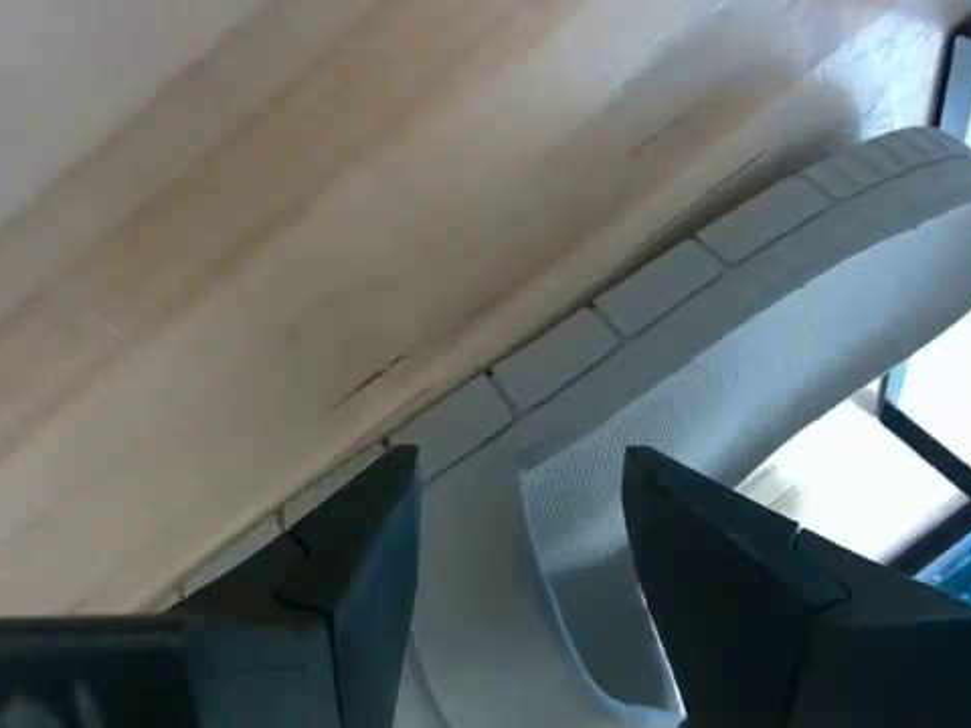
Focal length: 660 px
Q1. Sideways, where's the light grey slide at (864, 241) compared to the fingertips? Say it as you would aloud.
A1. Six centimetres to the right

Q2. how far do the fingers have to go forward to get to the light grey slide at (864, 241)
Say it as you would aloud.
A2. Three centimetres

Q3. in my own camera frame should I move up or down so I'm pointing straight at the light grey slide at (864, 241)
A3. Up

